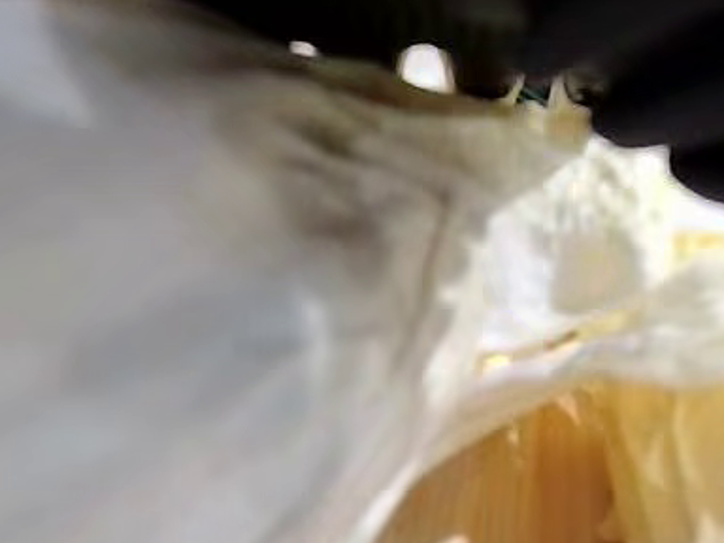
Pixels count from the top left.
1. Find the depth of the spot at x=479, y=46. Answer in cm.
Around 9.7 centimeters
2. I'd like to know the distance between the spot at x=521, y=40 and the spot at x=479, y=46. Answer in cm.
Around 2.4 centimeters
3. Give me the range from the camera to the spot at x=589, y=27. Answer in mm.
Around 66 millimeters
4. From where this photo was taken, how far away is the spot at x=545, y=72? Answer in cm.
Around 7.6 centimeters
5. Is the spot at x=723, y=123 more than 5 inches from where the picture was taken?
No
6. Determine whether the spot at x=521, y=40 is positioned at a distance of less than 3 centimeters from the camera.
No
